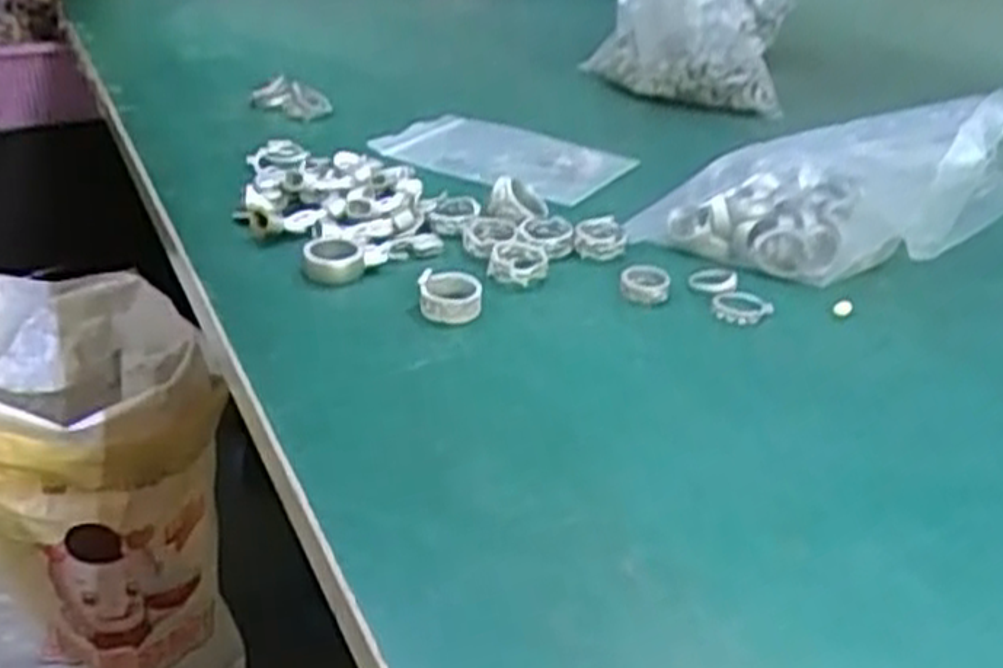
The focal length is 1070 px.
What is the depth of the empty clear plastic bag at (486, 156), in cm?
58.6
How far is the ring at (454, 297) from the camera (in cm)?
43.4
